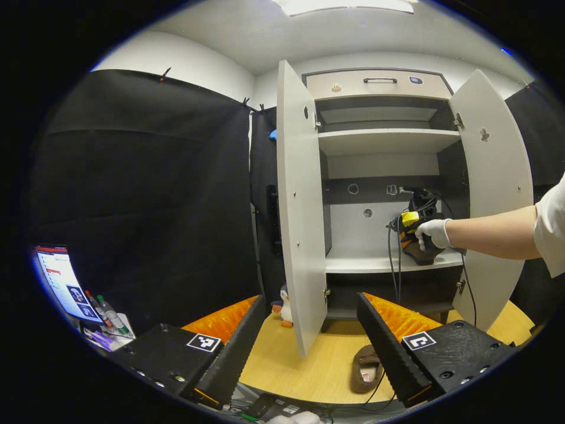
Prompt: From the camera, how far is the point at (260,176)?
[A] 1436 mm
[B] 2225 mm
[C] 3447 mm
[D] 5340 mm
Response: [A]

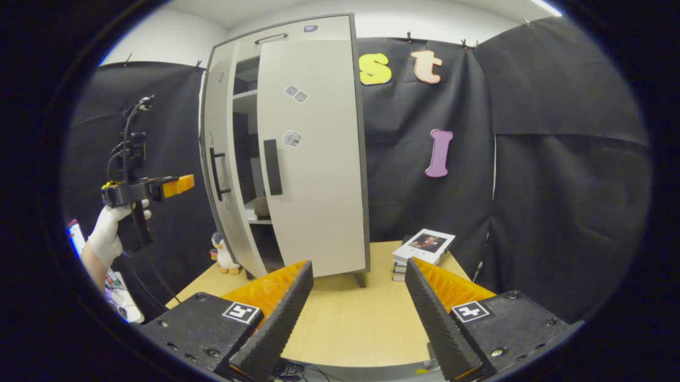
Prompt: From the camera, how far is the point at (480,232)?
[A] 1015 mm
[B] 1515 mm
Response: [A]

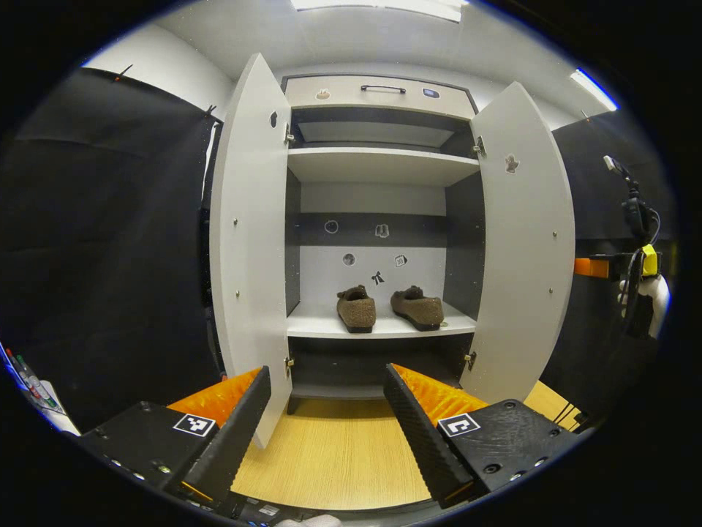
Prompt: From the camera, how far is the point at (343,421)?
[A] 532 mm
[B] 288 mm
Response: [A]

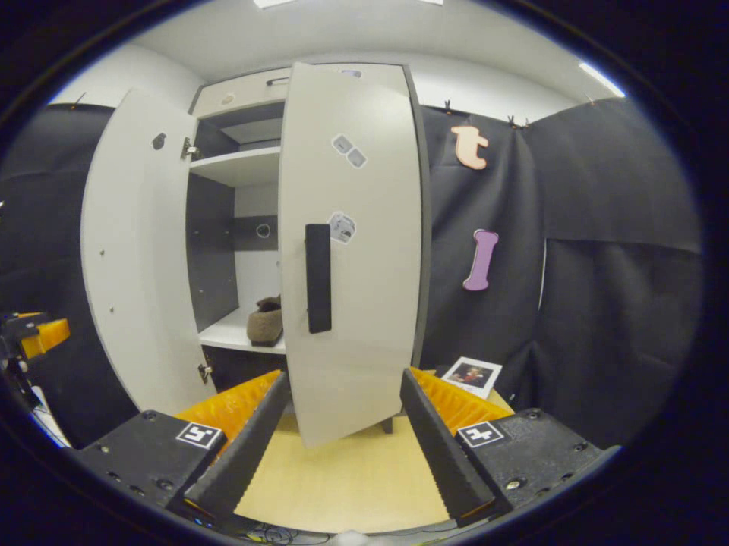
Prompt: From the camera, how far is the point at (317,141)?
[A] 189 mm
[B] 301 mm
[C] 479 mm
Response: [B]

